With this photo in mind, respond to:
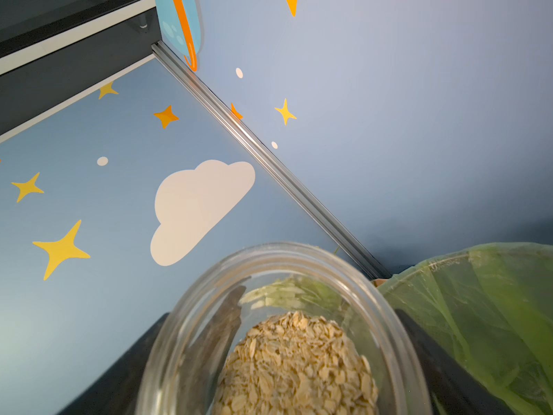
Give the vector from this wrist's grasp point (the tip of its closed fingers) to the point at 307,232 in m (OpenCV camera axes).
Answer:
(0.083, 0.015, 0.535)

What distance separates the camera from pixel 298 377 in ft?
0.240

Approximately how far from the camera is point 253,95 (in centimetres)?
51.8

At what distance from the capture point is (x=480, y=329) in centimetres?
23.8

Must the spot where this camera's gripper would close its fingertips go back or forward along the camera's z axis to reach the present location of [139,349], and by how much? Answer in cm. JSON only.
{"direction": "back", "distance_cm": 2.7}

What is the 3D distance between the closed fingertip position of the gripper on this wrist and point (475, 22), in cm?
32.4

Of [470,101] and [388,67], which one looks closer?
[470,101]

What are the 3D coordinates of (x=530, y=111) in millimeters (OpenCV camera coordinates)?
(271, -95, 245)

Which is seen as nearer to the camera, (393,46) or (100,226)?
(393,46)

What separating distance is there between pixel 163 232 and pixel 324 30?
1.585ft

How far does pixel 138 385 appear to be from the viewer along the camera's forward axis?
67 millimetres

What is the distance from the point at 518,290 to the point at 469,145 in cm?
18.3

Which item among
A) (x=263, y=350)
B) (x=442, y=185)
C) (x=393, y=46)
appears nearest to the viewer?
(x=263, y=350)

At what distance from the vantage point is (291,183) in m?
0.633

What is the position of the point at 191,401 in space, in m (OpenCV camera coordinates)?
(-0.026, 0.055, 0.074)

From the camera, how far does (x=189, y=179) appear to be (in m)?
0.572

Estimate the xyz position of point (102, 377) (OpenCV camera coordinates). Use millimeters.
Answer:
(-45, 41, 62)

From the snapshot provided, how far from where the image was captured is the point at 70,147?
0.510 m

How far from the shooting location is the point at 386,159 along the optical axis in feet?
1.331

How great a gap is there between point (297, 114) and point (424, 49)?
24.2 centimetres

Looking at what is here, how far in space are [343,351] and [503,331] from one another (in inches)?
9.92

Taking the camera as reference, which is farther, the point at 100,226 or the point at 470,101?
the point at 100,226

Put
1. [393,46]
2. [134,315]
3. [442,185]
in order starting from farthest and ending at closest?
[134,315] > [442,185] > [393,46]

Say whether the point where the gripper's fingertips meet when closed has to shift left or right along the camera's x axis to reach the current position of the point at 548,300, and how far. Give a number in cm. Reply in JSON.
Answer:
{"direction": "right", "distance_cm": 21.7}

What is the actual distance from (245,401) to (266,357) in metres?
0.013

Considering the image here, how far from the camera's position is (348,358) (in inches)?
2.99

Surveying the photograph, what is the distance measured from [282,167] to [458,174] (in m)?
0.384
